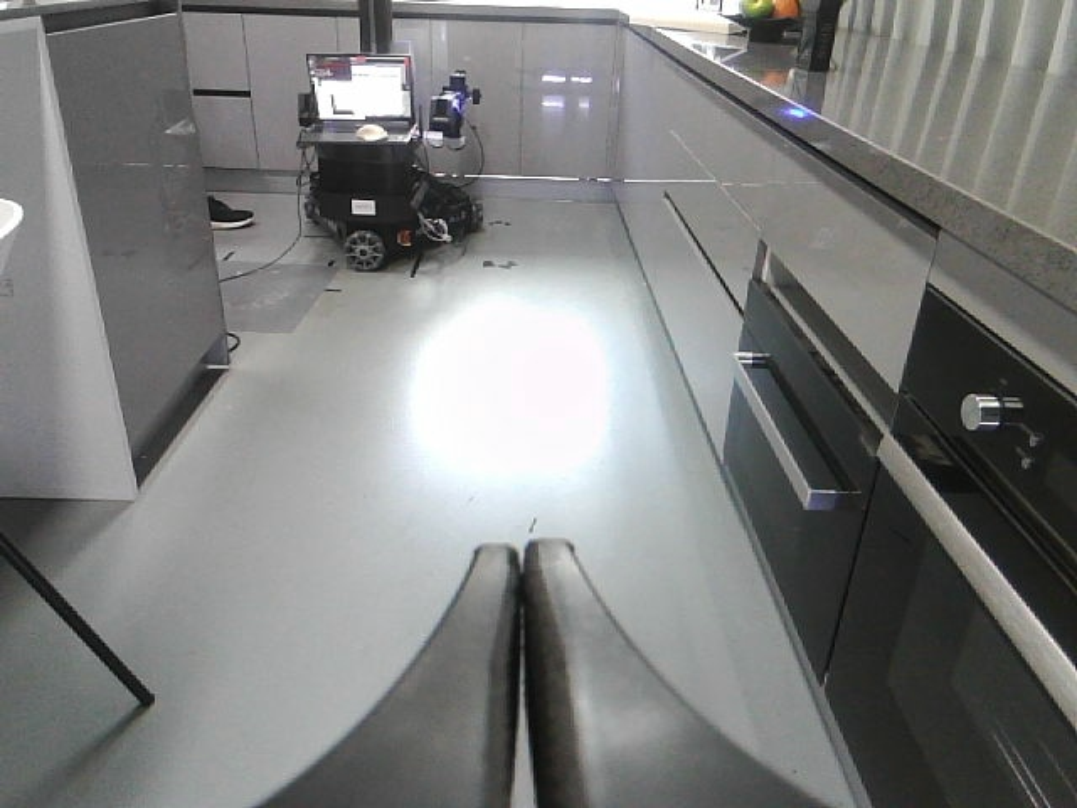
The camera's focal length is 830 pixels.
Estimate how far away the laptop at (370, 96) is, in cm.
290.5
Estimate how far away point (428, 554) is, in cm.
156.4
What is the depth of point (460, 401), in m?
2.109
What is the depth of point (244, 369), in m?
2.244
